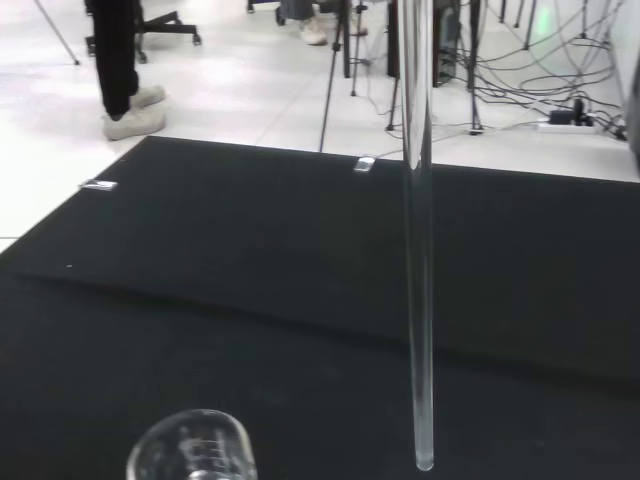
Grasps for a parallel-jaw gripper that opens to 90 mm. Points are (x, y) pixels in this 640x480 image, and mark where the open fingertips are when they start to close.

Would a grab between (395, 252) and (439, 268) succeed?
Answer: Yes

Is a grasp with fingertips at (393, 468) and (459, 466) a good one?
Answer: No

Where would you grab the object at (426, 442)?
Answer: [[383, 263], [454, 258]]

